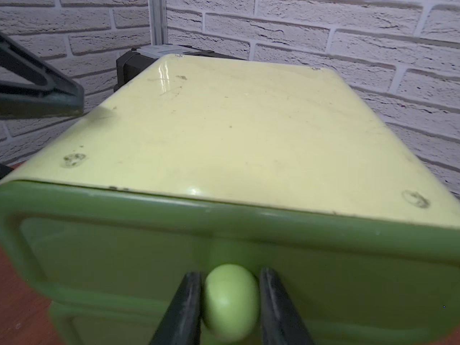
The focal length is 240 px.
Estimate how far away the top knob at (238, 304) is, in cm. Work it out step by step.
Actual size ≈ 1.8 cm
Edge pixels: (203, 304), (259, 304)
Size in pixels = 259 - 203 = 56 px
Distance from the camera = focal length · actual size / size in pixels = 240 · 1.8 / 56 = 7.7 cm
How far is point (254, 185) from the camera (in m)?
0.088
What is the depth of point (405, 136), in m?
0.455
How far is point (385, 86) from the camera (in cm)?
43.9
